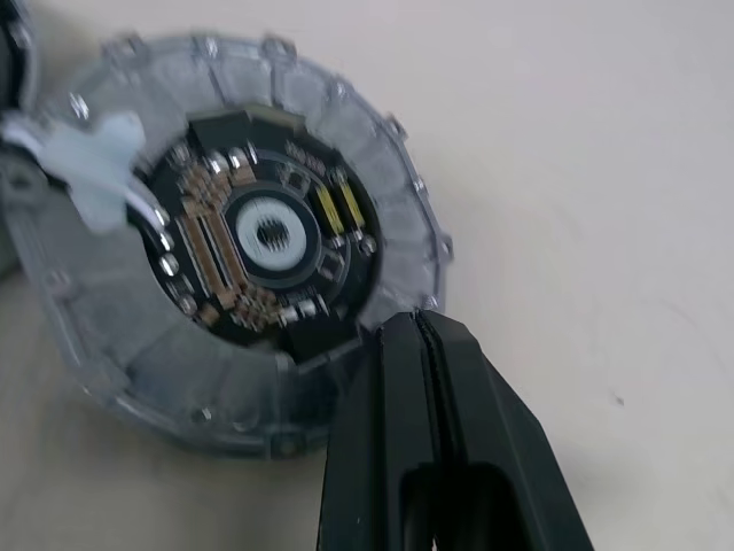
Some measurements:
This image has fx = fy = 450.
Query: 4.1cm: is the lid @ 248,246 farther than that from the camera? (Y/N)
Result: Y
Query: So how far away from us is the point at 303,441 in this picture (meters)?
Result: 0.090m from the camera.
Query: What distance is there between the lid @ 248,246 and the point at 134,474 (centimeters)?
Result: I get 5.3cm.
